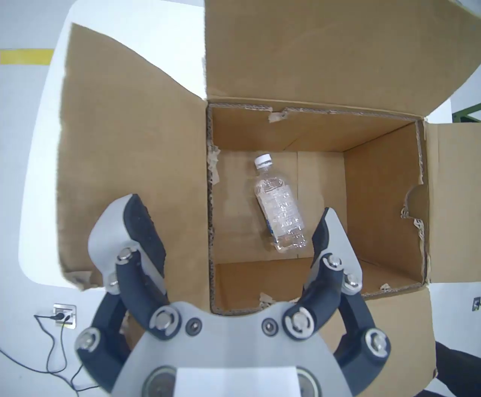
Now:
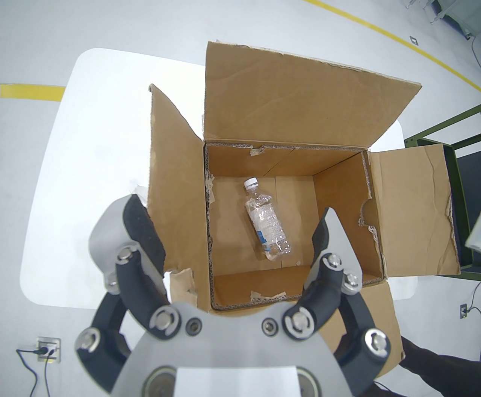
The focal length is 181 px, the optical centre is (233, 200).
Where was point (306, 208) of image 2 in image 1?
[332, 191]
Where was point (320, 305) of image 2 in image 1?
on the gripper
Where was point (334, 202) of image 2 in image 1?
[369, 186]
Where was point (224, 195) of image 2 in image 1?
[234, 173]
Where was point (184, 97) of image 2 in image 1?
[189, 51]
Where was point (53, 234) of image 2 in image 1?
[48, 211]
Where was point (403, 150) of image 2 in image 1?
[468, 124]
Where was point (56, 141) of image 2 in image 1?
[47, 109]
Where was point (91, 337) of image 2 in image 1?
on the gripper
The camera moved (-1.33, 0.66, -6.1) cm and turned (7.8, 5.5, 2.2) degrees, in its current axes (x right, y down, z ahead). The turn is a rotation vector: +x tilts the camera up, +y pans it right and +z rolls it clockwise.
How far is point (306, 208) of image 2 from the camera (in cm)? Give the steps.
Match in image 1: (332, 191)
Lens distortion: small
With the camera's turn undone = (332, 191) rotated by (-7.8, -5.5, -2.2) degrees = (311, 212)
Disparity in x = 311 - 306 = 5 px, too small to triangulate
Depth by eye ≈ 45.4 cm
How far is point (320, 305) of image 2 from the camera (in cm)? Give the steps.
Match in image 1: it moves with the camera, so can't triangulate
Depth by eye ≈ 6.8 cm
